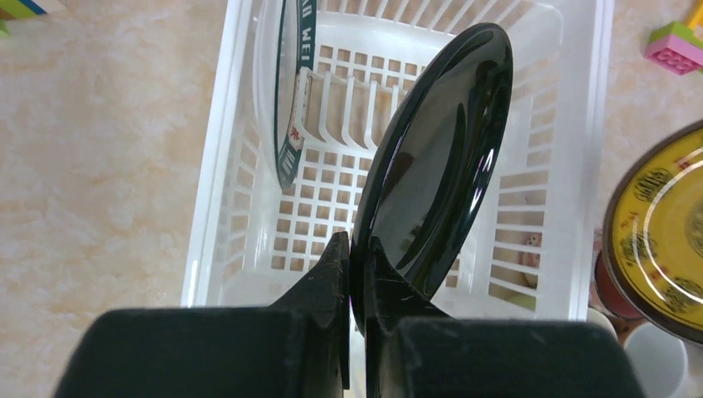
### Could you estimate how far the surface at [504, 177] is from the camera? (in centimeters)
Maybe 37.3 centimeters.

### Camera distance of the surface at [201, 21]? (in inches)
Depth: 15.3 inches.

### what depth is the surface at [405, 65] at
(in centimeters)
I'd estimate 41.8 centimeters.

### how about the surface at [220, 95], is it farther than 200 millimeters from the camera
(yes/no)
yes

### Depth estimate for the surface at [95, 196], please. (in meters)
The camera is 0.365 meters from the surface at [95, 196].

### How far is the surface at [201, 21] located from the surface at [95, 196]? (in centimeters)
Close to 21.7 centimeters.

